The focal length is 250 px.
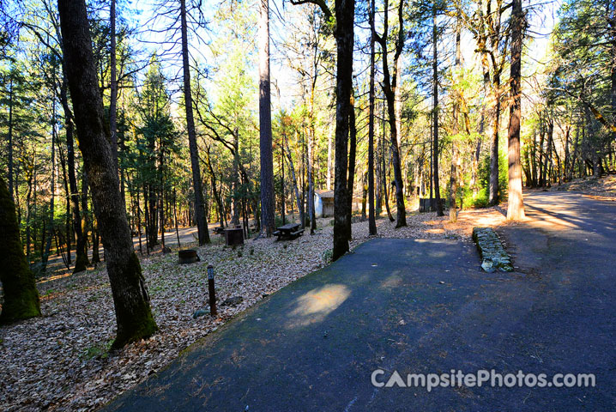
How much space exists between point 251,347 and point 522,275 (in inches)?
215

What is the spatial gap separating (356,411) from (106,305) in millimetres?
7059

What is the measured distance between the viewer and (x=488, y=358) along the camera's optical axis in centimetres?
277

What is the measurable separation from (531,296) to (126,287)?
21.8 ft

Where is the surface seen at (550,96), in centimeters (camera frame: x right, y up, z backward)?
(1224, 553, -1246)

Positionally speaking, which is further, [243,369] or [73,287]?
[73,287]

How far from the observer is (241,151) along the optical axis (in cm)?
2688

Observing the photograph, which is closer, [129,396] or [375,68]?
[129,396]

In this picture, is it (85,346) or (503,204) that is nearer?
(85,346)

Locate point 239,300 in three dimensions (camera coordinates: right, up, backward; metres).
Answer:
(-1.51, -2.10, -5.47)

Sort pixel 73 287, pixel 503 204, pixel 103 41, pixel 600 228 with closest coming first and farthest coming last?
pixel 600 228
pixel 73 287
pixel 103 41
pixel 503 204

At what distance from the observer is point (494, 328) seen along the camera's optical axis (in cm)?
334

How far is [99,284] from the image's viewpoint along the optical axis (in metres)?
8.74

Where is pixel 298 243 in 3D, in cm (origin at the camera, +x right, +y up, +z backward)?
(-48, -181, -1199)

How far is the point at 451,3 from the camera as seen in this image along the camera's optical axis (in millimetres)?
11320

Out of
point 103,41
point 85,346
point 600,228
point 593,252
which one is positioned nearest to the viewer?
point 85,346

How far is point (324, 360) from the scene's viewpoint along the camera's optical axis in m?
2.99

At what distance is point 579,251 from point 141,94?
24.6m

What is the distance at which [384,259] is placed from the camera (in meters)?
7.04

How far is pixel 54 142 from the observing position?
1562 centimetres

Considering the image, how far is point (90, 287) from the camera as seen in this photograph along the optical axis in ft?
28.0

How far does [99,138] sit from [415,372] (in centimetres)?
526

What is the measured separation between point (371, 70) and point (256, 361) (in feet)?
39.6
